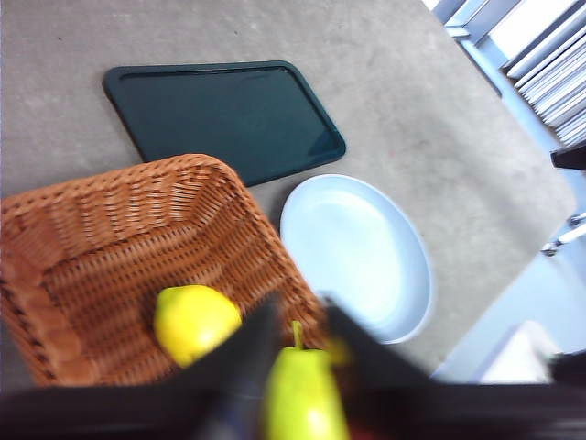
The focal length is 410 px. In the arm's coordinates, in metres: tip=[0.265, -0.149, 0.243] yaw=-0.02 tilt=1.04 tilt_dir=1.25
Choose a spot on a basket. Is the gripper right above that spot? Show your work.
Basket: pixel (92, 230)
Going straight down, the gripper lands at: (155, 424)
Gap right in the image: about -0.079 m
Gap up in the image: about 0.125 m
Image right, in the arm's axes = (cos(yaw), sin(yaw)) = (cos(-0.02), sin(-0.02)) = (1.000, -0.020)
Image up, in the arm's axes = (-sin(yaw), cos(yaw)) = (0.020, 1.000)
Move = gap right * image right + gap up * image up = -0.079 * (1.000, -0.020) + 0.125 * (0.020, 1.000) = (-0.076, 0.127) m
Goal = tip + move = (0.265, -0.149) + (-0.076, 0.127) = (0.189, -0.022) m
Length of the move = sqrt((-0.076)^2 + 0.127^2) = 0.148 m
Lined up (within 0.02 m)? 0.148 >= 0.02, so no
